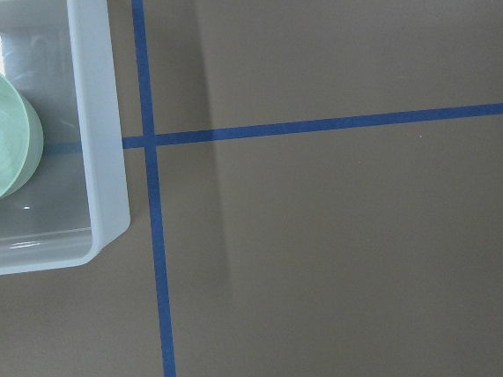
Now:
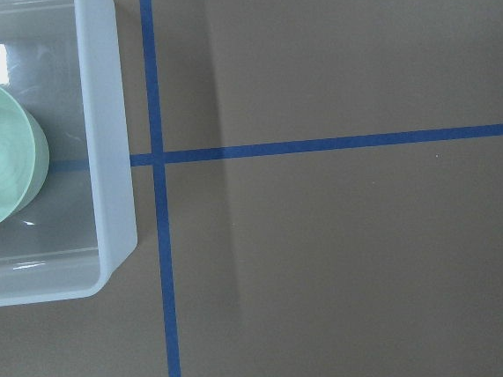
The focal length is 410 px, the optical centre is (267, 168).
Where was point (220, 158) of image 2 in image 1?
[210, 140]
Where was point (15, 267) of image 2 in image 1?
[10, 247]
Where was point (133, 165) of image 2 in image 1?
[125, 147]
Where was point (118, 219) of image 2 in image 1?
[110, 196]
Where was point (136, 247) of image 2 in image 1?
[128, 226]
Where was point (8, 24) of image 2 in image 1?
[2, 12]
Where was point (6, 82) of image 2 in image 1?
[1, 68]
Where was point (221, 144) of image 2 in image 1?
[211, 127]
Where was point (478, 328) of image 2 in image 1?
[463, 303]
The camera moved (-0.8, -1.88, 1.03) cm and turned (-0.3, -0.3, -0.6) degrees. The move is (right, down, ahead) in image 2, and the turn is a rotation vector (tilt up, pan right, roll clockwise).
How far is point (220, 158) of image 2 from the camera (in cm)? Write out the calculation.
Match in image 1: (210, 140)
Lens distortion: small
Without the rotation = (210, 140) rotated by (0.3, 0.3, 0.6) degrees = (212, 137)
Parallax in y = 137 - 158 = -21 px
Pixels from centre = 137 - 168 = -31 px
Depth = (focal length * move down - pixels from centre * move ahead) / parallax = (410 * (-1.88) - (-31) * 1.03) / (-21) = (-770.8 - (-31.93)) / (-21) = -738.87 / (-21) = 35.2 cm
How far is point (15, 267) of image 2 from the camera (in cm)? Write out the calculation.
Match in image 1: (10, 247)
Lens distortion: small
Without the rotation = (10, 247) rotated by (0.3, 0.3, 0.6) degrees = (12, 242)
Parallax in y = 242 - 267 = -25 px
Pixels from centre = 242 - 168 = 74 px
Depth = (focal length * move down - pixels from centre * move ahead) / parallax = (410 * (-1.88) - 74 * 1.03) / (-25) = (-770.8 - 76.22) / (-25) = -847.02 / (-25) = 33.9 cm
